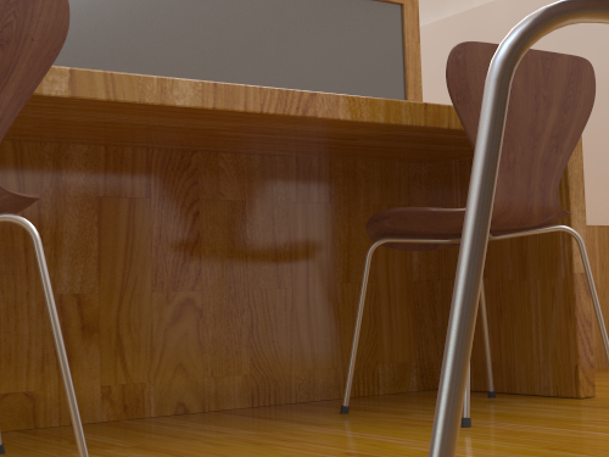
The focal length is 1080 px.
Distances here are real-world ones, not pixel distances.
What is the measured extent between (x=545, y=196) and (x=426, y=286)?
0.65 meters

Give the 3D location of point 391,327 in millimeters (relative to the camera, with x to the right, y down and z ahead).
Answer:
(209, 237, 2592)

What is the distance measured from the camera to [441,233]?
7.06 ft

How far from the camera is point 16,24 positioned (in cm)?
144

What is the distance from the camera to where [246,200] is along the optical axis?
7.84 feet

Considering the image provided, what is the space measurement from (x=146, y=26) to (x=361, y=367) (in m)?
0.92

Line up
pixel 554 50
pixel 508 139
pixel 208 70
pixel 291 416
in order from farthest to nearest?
pixel 554 50 > pixel 208 70 > pixel 291 416 > pixel 508 139

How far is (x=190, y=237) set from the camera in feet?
7.56

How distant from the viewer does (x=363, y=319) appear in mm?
2548

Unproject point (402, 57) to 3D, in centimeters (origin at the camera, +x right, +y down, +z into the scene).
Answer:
(25, -43, 274)

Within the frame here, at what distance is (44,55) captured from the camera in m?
1.47

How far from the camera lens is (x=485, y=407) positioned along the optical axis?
2188mm

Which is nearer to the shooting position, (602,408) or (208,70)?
(602,408)

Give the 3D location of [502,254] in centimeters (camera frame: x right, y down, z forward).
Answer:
(46, 6, 249)

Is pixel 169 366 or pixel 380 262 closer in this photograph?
pixel 169 366

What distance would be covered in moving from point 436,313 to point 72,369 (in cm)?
95

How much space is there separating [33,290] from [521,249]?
3.52 feet

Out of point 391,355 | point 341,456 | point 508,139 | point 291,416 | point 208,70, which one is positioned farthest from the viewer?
point 391,355

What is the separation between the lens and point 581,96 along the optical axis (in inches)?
83.2

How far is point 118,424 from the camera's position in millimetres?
2109

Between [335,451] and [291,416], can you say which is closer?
[335,451]

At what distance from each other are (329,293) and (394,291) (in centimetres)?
19

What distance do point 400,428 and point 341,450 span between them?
0.27 meters
